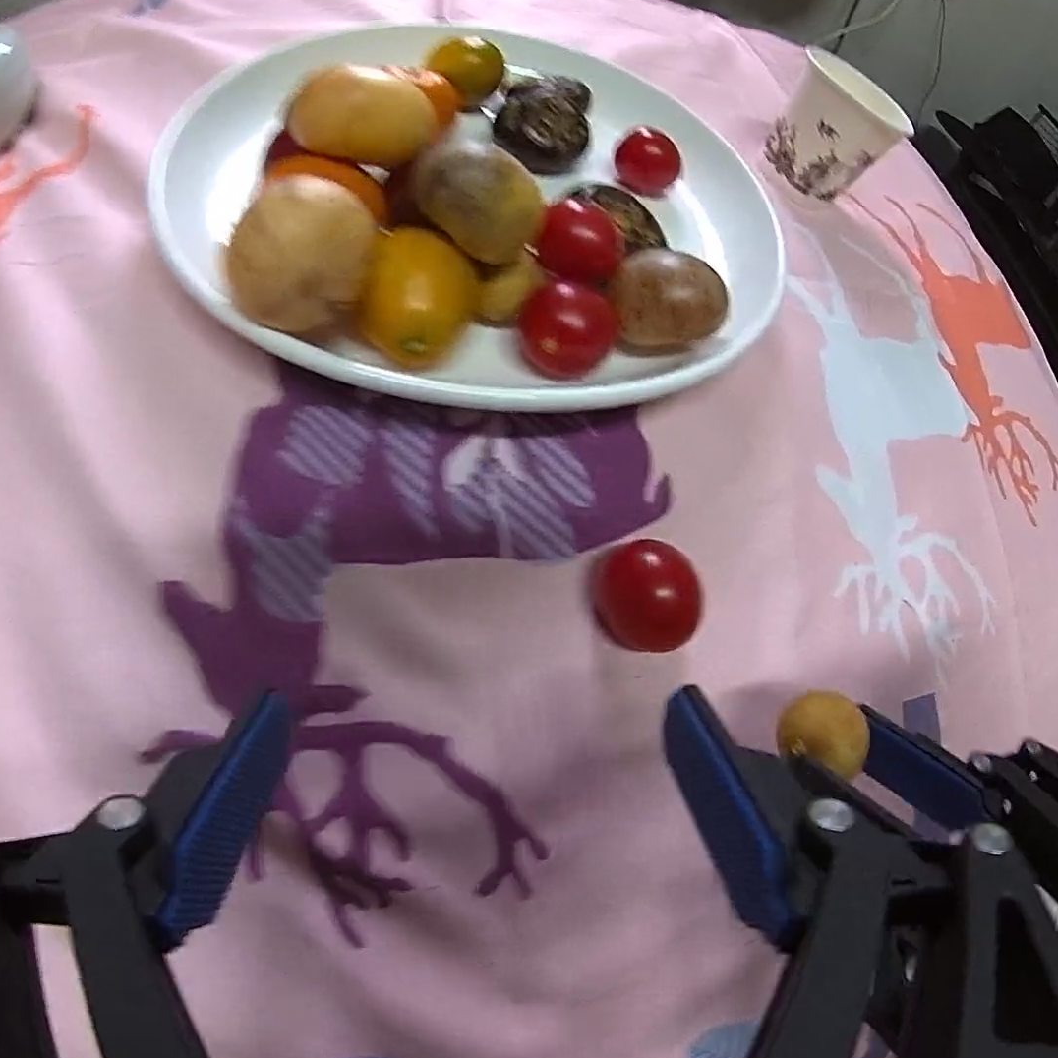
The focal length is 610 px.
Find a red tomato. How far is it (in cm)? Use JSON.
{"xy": [643, 580], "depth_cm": 15.8}
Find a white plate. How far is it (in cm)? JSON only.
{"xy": [206, 163], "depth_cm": 19.1}
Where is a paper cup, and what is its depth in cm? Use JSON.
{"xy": [840, 123], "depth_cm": 21.5}
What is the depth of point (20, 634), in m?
0.141
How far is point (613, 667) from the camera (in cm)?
17.1
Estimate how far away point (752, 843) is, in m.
0.072
